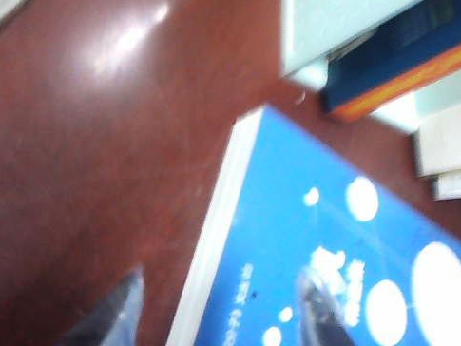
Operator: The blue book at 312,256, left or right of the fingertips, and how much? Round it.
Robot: right by 3 centimeters
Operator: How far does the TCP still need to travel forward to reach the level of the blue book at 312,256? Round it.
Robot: 7 centimeters
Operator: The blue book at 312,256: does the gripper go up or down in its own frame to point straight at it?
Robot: down
